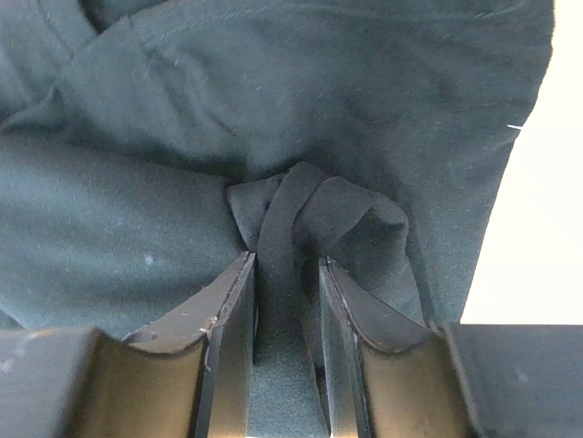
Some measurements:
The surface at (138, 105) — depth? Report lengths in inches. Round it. 6
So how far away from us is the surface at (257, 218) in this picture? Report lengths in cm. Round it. 15
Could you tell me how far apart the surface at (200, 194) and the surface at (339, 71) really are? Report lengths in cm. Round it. 7
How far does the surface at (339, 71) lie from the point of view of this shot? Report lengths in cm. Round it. 14
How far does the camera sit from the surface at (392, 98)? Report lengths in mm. 147
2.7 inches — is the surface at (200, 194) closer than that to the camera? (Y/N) N
